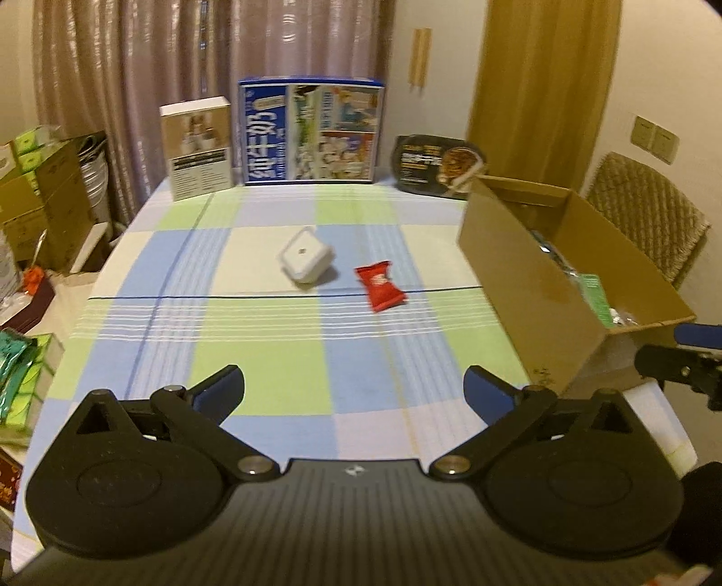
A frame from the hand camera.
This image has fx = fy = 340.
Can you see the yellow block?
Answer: no
Find the red snack packet and give the pixel.
Answer: (x=381, y=286)
